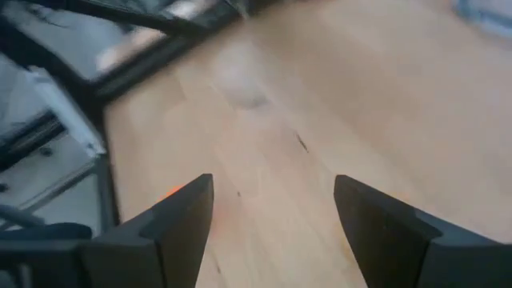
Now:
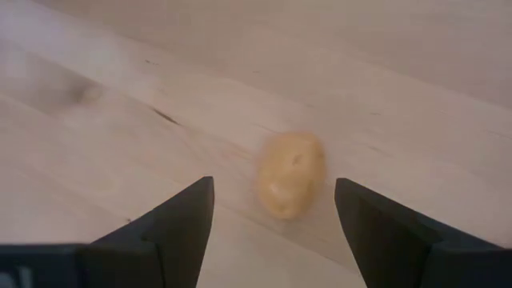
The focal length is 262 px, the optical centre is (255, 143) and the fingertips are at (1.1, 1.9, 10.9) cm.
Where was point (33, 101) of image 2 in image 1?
[232, 100]
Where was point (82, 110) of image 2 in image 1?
[252, 114]
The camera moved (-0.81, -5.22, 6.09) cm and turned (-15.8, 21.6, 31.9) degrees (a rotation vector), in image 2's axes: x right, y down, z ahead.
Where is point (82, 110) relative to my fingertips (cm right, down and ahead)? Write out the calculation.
Match in image 1: (252, 114)
Lens distortion: small
With the camera's turn undone = (252, 114) rotated by (15.8, -21.6, -31.9) degrees = (108, 71)
Shift in y = 71 - 110 = -39 px
Pixels from centre = 71 - 143 = -72 px
Depth = (focal length * move down - pixels from centre * move ahead) / shift = (262 * (-5.22) - (-72) * 6.09) / (-39) = (-1367.64 - (-438.48)) / (-39) = -929.16 / (-39) = 23.8 cm
Right of the camera ≈ -16.0 cm
Down from the camera ≈ -3.0 cm
From the fingertips = (right, down, depth) - fingertips = (-16.0, -3.0, 23.8) - (1.1, 1.9, 10.9) = (-17.1, -4.9, 12.9) cm
Between the fingers? no
